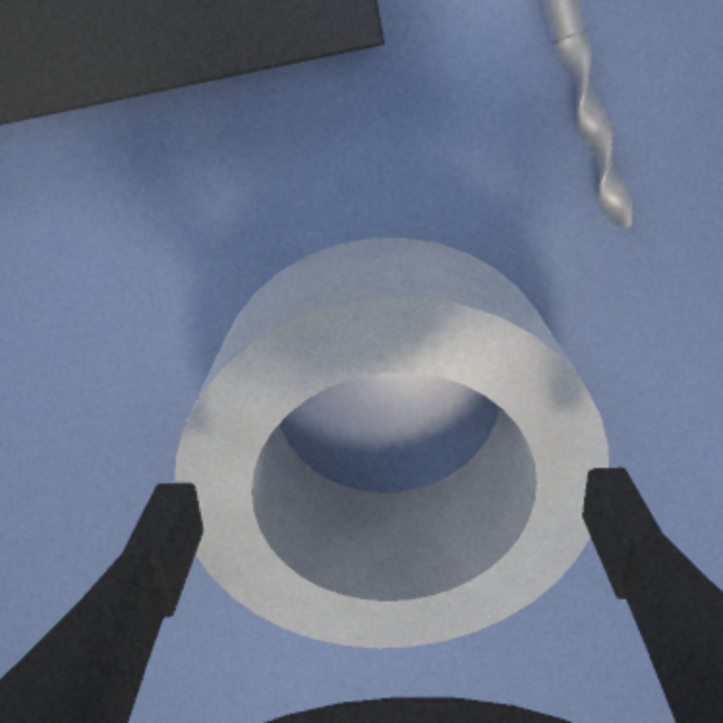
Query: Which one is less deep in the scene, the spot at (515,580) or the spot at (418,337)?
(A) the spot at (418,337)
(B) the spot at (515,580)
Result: A
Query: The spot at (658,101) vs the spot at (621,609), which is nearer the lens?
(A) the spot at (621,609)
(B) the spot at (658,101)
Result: B
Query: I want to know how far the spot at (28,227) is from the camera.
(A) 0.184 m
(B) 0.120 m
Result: A
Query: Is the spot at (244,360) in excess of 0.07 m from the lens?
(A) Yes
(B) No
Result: A
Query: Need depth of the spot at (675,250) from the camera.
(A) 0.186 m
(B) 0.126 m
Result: A
